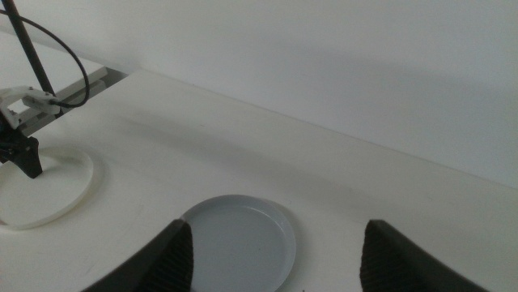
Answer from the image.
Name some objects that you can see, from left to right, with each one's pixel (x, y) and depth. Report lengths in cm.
- white plate: [26, 202], 60.6 cm
- white plate: [244, 243], 52.8 cm

